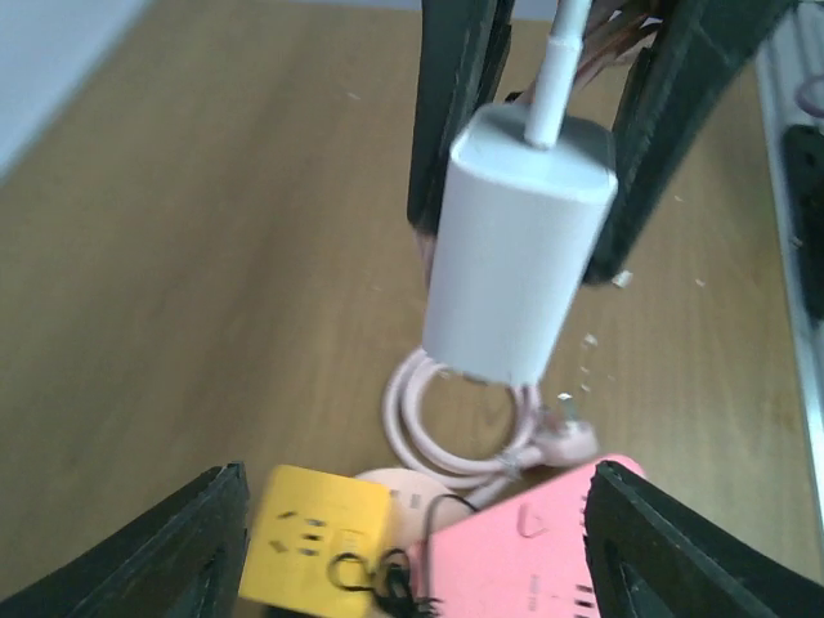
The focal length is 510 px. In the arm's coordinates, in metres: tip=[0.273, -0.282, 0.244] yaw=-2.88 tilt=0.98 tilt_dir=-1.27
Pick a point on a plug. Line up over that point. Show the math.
Plug: at (316, 515)
Going straight down, the gripper lands at: (435, 564)
Offset right in the image ≈ -0.054 m
Offset up in the image ≈ 0.020 m
Image right, in the arm's axes = (cos(yaw), sin(yaw)) = (cos(-2.88), sin(-2.88)) = (-0.966, -0.259)
Image up, in the arm's axes = (-sin(yaw), cos(yaw)) = (0.259, -0.966)
Move = offset right · image right + offset up · image up = -0.054 · (-0.966, -0.259) + 0.020 · (0.259, -0.966) = (0.057, -0.005) m
New position = tip + move = (0.273, -0.282) + (0.057, -0.005) = (0.330, -0.287) m
Distance to move = √(0.057² + (-0.005)²) = 0.057 m
Already lined up (within 0.02 m)? 0.057 ≥ 0.02, so no
